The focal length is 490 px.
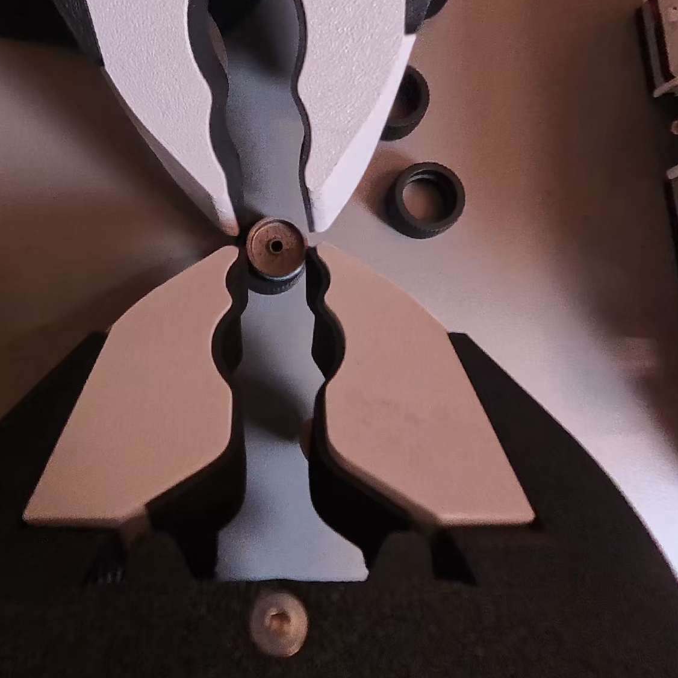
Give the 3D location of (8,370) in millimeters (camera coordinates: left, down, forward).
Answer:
(104, 9, 142)

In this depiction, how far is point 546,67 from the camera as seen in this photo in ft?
0.564

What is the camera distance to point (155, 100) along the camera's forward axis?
104 mm

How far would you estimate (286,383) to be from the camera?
6.14 inches

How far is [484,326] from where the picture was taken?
0.166 metres

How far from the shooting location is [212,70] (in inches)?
4.23

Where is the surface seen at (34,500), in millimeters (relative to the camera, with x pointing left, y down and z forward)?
(41, 21, 64)

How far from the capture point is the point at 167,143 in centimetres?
11.0

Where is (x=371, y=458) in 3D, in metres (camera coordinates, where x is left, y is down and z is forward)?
(-0.004, 0.017, 0.074)

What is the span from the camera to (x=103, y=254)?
0.147 m

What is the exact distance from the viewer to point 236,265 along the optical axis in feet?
0.372

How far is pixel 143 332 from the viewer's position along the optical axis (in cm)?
9.1

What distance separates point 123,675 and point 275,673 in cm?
1.4
